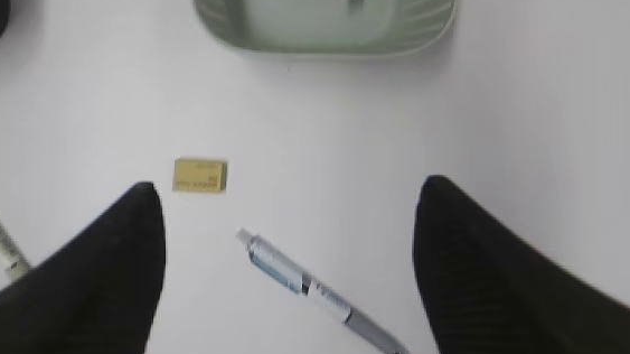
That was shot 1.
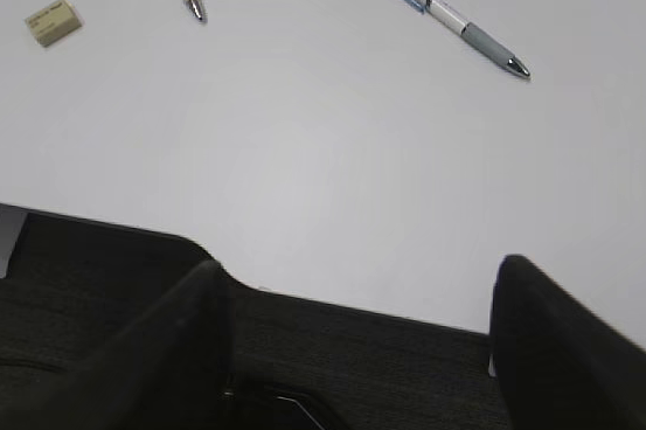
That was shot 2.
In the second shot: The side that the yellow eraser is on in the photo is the left.
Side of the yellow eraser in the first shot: left.
